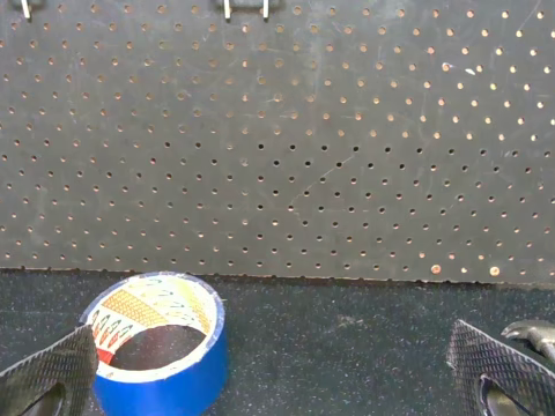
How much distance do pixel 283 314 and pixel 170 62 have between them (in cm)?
21.6

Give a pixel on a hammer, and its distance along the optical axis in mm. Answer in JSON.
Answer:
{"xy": [547, 336], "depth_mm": 260}

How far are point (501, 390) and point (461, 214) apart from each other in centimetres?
26.2

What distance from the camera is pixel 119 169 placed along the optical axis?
1.037ft

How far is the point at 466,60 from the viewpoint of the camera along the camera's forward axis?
28.0 cm

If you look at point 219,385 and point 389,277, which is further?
point 389,277

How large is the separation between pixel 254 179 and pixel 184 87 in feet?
0.297

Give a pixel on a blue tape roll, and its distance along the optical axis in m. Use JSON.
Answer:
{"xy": [154, 340], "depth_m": 0.279}

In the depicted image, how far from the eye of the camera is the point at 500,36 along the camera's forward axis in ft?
0.900

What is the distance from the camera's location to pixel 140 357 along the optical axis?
26.6cm

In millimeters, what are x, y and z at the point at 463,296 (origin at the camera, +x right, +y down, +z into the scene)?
(158, 75, 322)

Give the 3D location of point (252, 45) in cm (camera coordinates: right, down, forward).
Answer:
(-1.9, -12.1, 28.2)

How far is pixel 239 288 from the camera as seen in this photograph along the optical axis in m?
0.328

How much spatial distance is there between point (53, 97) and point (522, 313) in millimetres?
415

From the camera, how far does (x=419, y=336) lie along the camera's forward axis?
0.285 meters

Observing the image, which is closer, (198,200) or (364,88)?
(364,88)

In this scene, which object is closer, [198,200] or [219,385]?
[219,385]

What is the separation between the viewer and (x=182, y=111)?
29.9 centimetres

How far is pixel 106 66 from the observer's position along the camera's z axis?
11.47 inches
